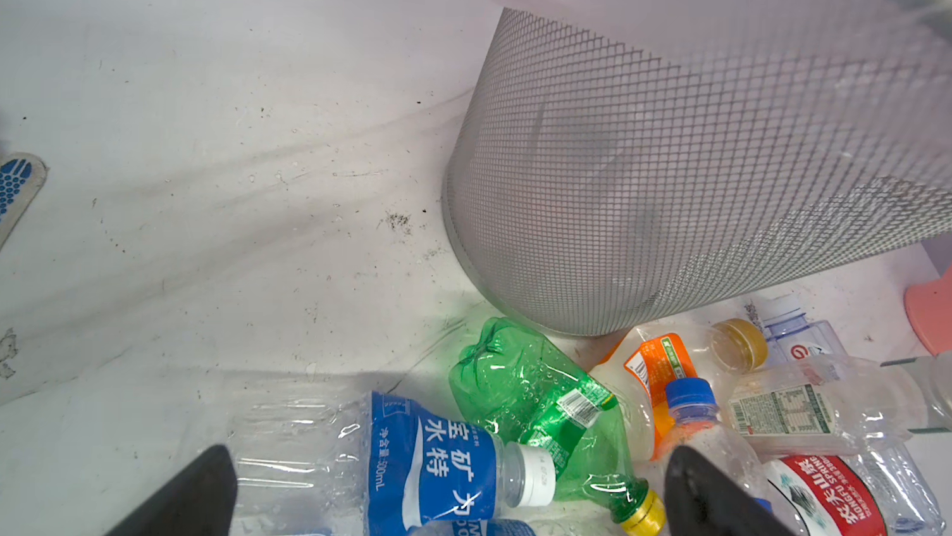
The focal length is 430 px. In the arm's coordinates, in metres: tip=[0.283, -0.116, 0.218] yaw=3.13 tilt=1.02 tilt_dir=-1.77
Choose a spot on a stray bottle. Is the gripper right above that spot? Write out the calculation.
Stray bottle: at (822, 404)
Where the gripper would land: (364, 486)
Offset right in the image ~ 0.299 m
Offset up in the image ~ 0.043 m
Image right, in the arm's axes = (cos(yaw), sin(yaw)) = (cos(3.13), sin(3.13)) = (-1.000, 0.012)
Image up, in the arm's axes = (-sin(yaw), cos(yaw)) = (-0.012, -1.000)
Move = offset right * image right + offset up * image up = 0.299 * (-1.000, 0.012) + 0.043 * (-0.012, -1.000) = (-0.300, -0.039) m
New position = tip + move = (0.283, -0.116) + (-0.300, -0.039) = (-0.017, -0.155) m
Distance to move = sqrt((-0.300)**2 + (-0.039)**2) = 0.303 m
Lined up (within 0.02 m)? 0.303 >= 0.02, so no
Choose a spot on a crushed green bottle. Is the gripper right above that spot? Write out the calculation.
Crushed green bottle: at (522, 391)
Where the gripper would land: (364, 486)
Offset right in the image ~ 0.100 m
Offset up in the image ~ 0.051 m
Image right, in the arm's axes = (cos(yaw), sin(yaw)) = (cos(3.13), sin(3.13)) = (-1.000, 0.012)
Image up, in the arm's axes = (-sin(yaw), cos(yaw)) = (-0.012, -1.000)
Move = offset right * image right + offset up * image up = 0.100 * (-1.000, 0.012) + 0.051 * (-0.012, -1.000) = (-0.101, -0.050) m
New position = tip + move = (0.283, -0.116) + (-0.101, -0.050) = (0.182, -0.166) m
Distance to move = sqrt((-0.101)**2 + (-0.050)**2) = 0.113 m
Lined up (within 0.02 m)? 0.113 >= 0.02, so no
